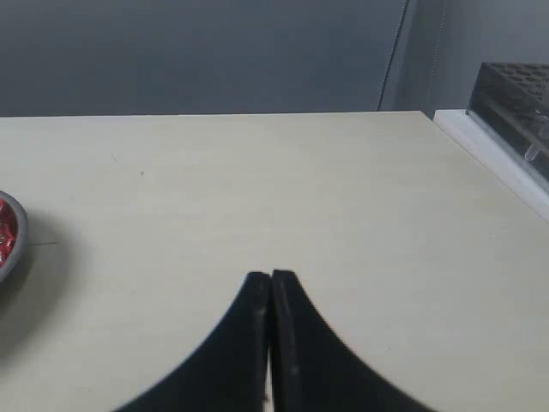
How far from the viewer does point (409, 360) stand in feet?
1.035

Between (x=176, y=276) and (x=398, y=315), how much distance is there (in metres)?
0.192

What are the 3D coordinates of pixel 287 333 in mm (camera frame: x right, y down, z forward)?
(3, 29, 84)

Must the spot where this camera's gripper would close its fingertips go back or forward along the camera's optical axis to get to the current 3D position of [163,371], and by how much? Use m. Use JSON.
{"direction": "forward", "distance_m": 0.180}

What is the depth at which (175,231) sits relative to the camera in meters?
0.426

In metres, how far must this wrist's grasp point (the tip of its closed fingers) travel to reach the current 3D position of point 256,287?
0.019

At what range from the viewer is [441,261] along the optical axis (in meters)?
0.406

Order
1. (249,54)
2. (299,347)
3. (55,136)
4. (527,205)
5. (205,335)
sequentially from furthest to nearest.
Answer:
(249,54) → (55,136) → (527,205) → (205,335) → (299,347)

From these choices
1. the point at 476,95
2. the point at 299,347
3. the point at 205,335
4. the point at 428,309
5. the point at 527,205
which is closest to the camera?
the point at 299,347

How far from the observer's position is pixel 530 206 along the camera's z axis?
1.604 feet

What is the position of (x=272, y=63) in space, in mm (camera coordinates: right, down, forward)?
(-2, -263, 899)

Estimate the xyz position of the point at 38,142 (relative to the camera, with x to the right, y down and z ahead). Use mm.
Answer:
(-312, -61, 566)

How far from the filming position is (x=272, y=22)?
854 mm

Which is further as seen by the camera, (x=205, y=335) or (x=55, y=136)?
(x=55, y=136)

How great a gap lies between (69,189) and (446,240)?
1.350 ft

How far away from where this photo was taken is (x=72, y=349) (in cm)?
31.1

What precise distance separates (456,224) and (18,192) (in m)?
0.478

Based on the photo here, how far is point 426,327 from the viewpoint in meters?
0.341

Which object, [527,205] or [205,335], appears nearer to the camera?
[205,335]

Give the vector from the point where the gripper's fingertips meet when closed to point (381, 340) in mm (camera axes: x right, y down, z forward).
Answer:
(84, 86, 209)

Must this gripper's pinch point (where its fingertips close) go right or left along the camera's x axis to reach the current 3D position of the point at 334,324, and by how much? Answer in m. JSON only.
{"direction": "right", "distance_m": 0.050}

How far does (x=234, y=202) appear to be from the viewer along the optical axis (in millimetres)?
472

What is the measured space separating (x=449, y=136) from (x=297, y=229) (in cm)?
33.1

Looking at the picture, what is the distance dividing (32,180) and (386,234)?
1.316ft

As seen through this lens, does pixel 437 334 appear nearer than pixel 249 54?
Yes

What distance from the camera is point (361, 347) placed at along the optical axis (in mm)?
323

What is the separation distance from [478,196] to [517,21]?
0.354 meters
